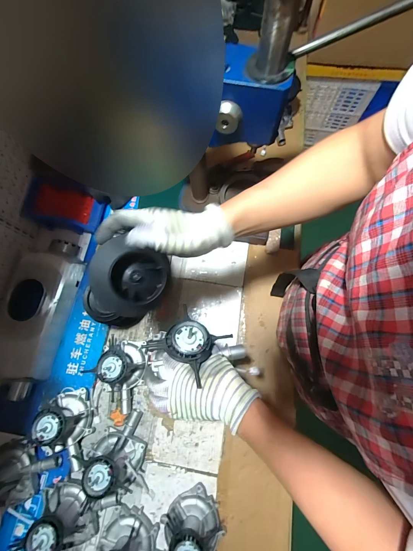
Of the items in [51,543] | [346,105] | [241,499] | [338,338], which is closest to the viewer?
[338,338]

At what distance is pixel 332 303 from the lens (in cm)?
25.5

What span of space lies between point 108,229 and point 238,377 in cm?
26.4

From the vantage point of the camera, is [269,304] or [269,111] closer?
[269,111]

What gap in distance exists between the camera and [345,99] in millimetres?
1058

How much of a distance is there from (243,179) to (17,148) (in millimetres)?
589

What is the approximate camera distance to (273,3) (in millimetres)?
257

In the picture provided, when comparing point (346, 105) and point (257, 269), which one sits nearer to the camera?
point (257, 269)

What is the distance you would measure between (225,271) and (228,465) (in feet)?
1.44

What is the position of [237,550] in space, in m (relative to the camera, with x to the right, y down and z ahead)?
(0.063, 0.556, 0.496)

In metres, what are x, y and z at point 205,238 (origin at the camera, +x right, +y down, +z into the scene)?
(-0.001, -0.044, 0.288)

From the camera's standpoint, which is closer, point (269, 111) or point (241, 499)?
point (269, 111)

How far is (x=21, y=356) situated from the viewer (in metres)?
0.58

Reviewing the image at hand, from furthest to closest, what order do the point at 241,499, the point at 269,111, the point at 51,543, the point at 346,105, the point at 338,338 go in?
the point at 346,105, the point at 241,499, the point at 51,543, the point at 269,111, the point at 338,338

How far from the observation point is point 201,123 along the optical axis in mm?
964

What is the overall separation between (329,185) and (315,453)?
315mm

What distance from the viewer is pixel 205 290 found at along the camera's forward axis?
2.119 ft

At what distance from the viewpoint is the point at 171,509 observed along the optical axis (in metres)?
0.49

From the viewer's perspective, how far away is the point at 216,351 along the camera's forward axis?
375mm

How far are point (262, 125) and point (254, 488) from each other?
0.70m

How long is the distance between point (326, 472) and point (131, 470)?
16.98 inches

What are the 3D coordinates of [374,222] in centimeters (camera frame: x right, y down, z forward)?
(13.6, -4.3, 19.7)

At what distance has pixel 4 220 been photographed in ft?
1.99
